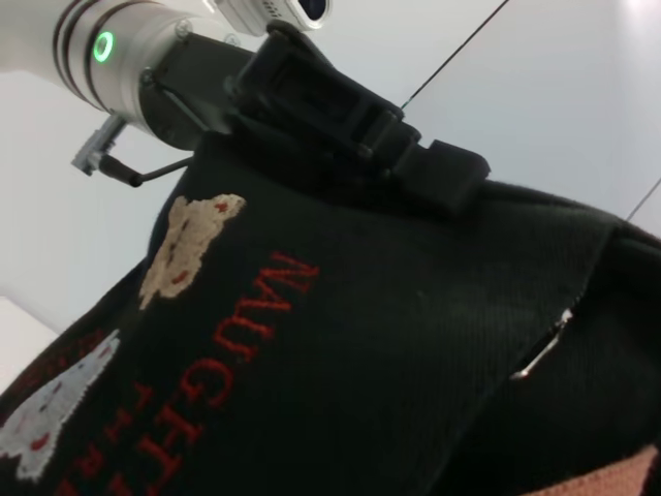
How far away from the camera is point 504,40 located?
0.859m

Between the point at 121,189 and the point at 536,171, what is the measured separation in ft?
1.625

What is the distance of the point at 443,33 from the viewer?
0.878 m

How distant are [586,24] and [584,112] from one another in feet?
0.472

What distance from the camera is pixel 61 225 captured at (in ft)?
2.395

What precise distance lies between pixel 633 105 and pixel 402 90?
0.973 ft

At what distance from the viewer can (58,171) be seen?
2.307ft

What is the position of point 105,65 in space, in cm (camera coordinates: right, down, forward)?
(-9.4, -7.4, 25.6)

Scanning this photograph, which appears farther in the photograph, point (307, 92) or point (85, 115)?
point (85, 115)

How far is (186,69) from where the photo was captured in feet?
0.732

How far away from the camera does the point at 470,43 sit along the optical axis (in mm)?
876

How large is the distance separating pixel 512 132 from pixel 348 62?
0.231m

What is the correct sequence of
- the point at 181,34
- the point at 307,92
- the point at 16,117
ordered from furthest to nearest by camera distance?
the point at 16,117, the point at 181,34, the point at 307,92

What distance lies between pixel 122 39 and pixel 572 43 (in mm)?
712

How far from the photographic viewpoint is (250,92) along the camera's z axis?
0.171 metres

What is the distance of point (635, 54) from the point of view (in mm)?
777

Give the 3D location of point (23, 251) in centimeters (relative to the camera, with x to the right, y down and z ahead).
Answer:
(-35.8, 0.3, 72.0)

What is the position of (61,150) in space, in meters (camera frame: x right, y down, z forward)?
(-0.304, -0.109, 0.696)

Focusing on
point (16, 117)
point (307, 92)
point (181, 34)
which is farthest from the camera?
point (16, 117)

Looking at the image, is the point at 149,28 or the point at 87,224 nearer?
the point at 149,28

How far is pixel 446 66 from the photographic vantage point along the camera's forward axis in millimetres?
872

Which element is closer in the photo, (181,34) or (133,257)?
(181,34)

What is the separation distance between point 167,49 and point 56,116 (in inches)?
19.97
